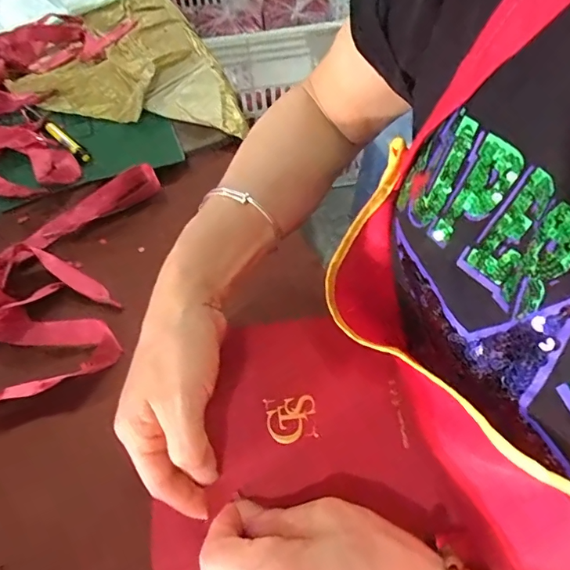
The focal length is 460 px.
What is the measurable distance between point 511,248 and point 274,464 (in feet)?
0.564

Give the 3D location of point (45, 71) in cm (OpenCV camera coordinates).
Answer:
(-29.8, -26.5, 57.6)

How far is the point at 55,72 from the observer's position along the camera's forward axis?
567mm

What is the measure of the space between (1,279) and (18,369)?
0.089 meters

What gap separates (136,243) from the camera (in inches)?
17.37

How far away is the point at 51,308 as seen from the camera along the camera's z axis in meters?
0.392

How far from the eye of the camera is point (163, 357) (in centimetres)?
23.0

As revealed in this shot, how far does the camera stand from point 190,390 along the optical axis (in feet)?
0.762

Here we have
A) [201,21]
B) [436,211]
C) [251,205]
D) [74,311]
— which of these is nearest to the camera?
[436,211]

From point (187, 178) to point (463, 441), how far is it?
1.253 ft

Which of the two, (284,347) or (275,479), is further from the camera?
(284,347)

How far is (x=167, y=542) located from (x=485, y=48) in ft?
0.966

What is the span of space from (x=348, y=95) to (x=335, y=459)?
0.757 feet

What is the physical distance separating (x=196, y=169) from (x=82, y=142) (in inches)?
5.18

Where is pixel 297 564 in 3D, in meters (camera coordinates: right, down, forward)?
(0.005, 0.111, 0.185)

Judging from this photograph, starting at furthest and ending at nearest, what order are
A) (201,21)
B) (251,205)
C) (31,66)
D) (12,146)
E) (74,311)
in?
(201,21) > (31,66) > (12,146) > (74,311) > (251,205)

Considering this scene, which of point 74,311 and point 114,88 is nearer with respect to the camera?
point 74,311

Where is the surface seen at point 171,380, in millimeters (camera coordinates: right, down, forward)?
(-56, 47, 228)

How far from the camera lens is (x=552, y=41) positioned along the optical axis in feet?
0.497

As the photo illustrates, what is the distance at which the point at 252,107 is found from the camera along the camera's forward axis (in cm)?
95.9

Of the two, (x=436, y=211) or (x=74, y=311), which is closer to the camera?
(x=436, y=211)

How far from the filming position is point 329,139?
32.8 centimetres

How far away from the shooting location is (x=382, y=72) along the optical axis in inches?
10.18
